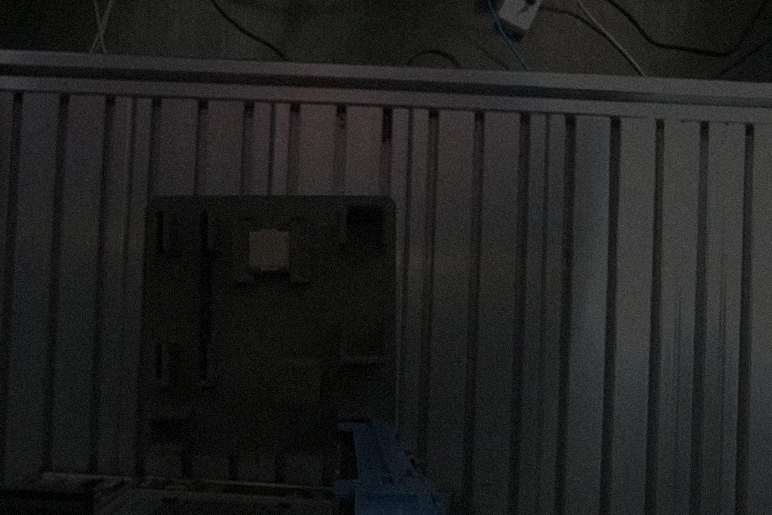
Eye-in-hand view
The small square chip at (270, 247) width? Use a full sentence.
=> The estimated width of the small square chip at (270, 247) is 0.033 metres.
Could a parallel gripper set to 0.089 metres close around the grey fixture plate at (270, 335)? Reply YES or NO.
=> NO.
